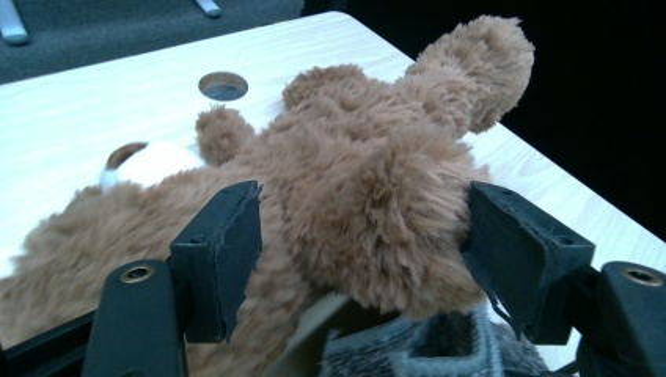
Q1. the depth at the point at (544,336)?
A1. The camera is 7 cm from the point at (544,336).

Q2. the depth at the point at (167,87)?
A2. The camera is 34 cm from the point at (167,87).

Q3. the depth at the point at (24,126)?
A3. The camera is 28 cm from the point at (24,126).

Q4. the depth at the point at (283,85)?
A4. The camera is 37 cm from the point at (283,85).

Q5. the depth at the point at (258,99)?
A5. The camera is 35 cm from the point at (258,99).

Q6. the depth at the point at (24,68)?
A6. The camera is 119 cm from the point at (24,68).

